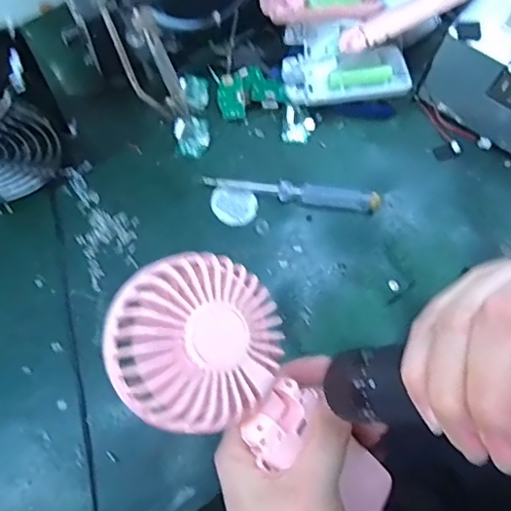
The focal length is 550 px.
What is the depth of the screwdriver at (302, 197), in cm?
42.3
